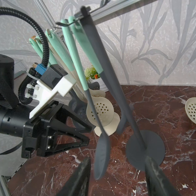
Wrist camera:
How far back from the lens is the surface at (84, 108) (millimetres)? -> ~445 mm.
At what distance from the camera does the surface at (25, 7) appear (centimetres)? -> ~68.5 cm.
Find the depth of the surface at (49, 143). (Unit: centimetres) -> ~21.2 cm.
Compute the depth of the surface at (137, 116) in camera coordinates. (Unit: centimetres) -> ~48.7 cm.
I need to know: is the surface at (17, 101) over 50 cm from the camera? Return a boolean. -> False
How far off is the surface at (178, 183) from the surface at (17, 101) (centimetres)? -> ~42.5 cm.
